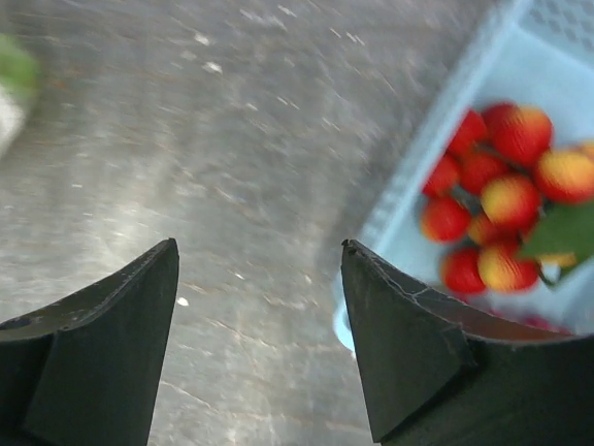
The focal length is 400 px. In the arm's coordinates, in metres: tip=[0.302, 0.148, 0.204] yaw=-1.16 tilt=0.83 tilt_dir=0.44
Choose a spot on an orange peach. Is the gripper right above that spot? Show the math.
Orange peach: pixel (563, 171)
Going straight down, the gripper lands at: (266, 204)
Offset right in the picture ~ 0.195 m
Offset up in the picture ~ 0.029 m
Picture right, in the arm's axes = (cos(yaw), sin(yaw)) = (cos(-1.16), sin(-1.16)) = (0.399, -0.917)
Picture up, in the arm's axes = (-sin(yaw), cos(yaw)) = (0.917, 0.399)
Move = offset right * picture right + offset up * picture up = 0.195 * (0.399, -0.917) + 0.029 * (0.917, 0.399) = (0.104, -0.167) m
Goal = tip + move = (0.302, 0.148) + (0.104, -0.167) = (0.406, -0.019) m
Length of the move = sqrt(0.104**2 + (-0.167)**2) = 0.197 m
Lined up (within 0.02 m)? 0.197 >= 0.02, so no
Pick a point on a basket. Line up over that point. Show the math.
Basket: pixel (528, 54)
Going straight down, the gripper lands at: (266, 204)
Offset right in the picture ~ 0.216 m
Offset up in the picture ~ 0.126 m
Picture right, in the arm's axes = (cos(yaw), sin(yaw)) = (cos(-1.16), sin(-1.16)) = (0.399, -0.917)
Picture up, in the arm's axes = (-sin(yaw), cos(yaw)) = (0.917, 0.399)
Move = offset right * picture right + offset up * picture up = 0.216 * (0.399, -0.917) + 0.126 * (0.917, 0.399) = (0.202, -0.148) m
Goal = tip + move = (0.302, 0.148) + (0.202, -0.148) = (0.504, 0.000) m
Length of the move = sqrt(0.202**2 + (-0.148)**2) = 0.250 m
Already lined up (within 0.02 m)? 0.250 >= 0.02, so no
